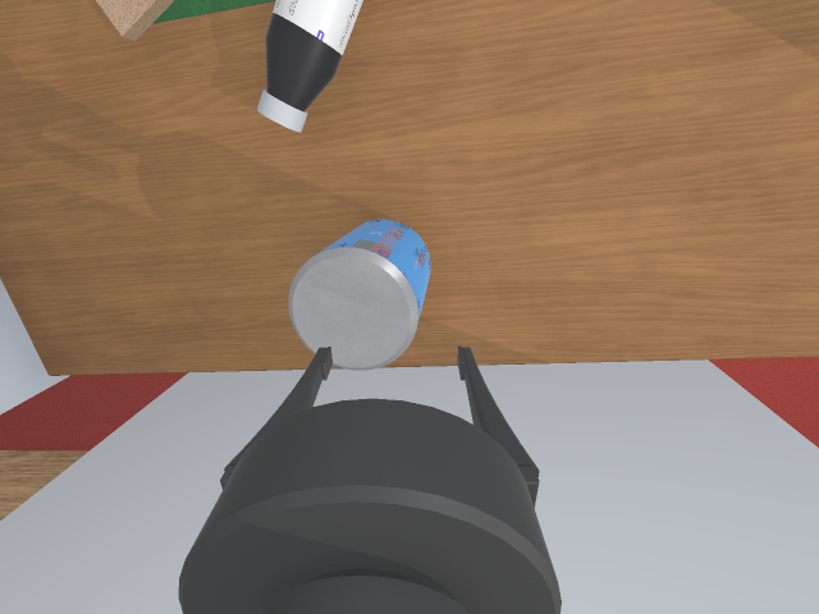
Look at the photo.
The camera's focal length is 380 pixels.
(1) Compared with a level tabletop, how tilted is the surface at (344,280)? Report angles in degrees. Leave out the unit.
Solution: 0
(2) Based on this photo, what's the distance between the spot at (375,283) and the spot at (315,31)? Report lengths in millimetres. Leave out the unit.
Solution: 153
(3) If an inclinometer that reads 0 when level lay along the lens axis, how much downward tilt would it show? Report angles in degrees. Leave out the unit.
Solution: 68
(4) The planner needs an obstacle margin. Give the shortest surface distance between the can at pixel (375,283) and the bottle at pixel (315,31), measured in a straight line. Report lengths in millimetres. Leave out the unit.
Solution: 74
